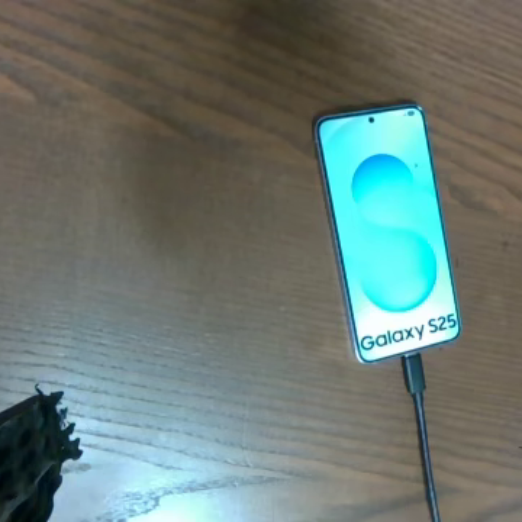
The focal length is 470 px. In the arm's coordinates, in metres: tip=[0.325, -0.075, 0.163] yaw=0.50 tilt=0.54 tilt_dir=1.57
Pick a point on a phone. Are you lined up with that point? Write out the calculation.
Phone: pixel (373, 139)
Going straight down, the gripper lands at: (204, 324)
Gap right in the image ≈ 0.095 m
Gap up in the image ≈ 0.107 m
Image right, in the arm's axes = (cos(yaw), sin(yaw)) = (cos(0.50), sin(0.50)) = (0.878, 0.479)
Image up, in the arm's axes = (-sin(yaw), cos(yaw)) = (-0.479, 0.878)
Move = gap right · image right + gap up · image up = 0.095 · (0.878, 0.479) + 0.107 · (-0.479, 0.878) = (0.032, 0.139) m
Goal = tip + move = (0.325, -0.075) + (0.032, 0.139) = (0.357, 0.064) m
Distance to move = √(0.032² + 0.139²) = 0.143 m
Lined up (within 0.02 m)? 0.143 ≥ 0.02, so no
